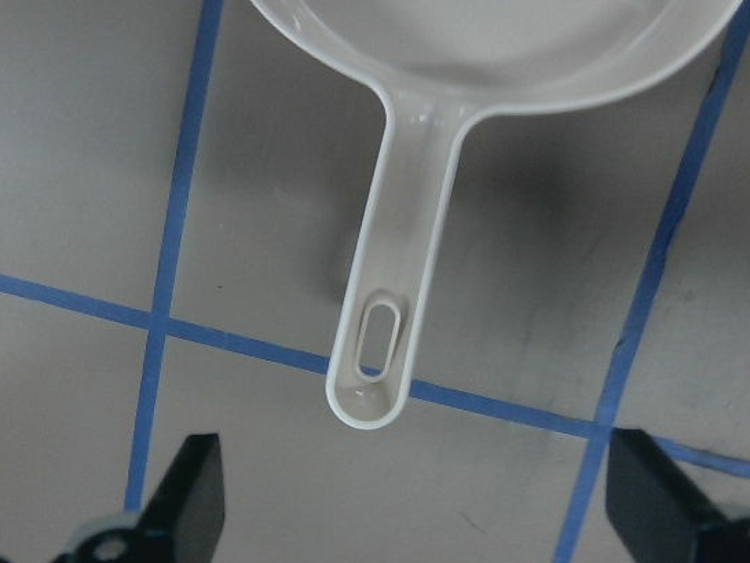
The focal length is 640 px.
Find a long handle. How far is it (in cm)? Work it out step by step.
Position in the image: (394, 259)
Endpoints: (359, 427), (430, 100)
Size in pixels = √((430 - 359)² + (427 - 100)²) = 335 px
Real size ≈ 13.6 cm
Depth = focal length · real size / size in pixels = 640 · 13.6 / 335 = 26.0 cm
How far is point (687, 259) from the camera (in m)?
0.310
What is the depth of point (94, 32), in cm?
30.9
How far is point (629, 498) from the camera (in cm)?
13.2
